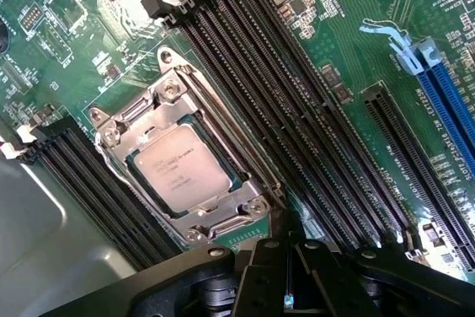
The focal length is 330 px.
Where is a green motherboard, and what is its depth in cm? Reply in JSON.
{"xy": [343, 0], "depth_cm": 12.2}
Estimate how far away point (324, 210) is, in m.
0.156
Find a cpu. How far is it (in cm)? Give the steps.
Location: (184, 167)
Opposite edges: (157, 137), (205, 201)
Apparent span = √((205 − 157)² + (201 − 137)²) = 80 px
Real span ≈ 4.0 cm
Distance from the camera = focal length × real span ÷ apparent span = 330 × 4.0 ÷ 80 = 16.5 cm
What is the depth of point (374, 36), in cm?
12.4
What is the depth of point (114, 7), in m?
0.148
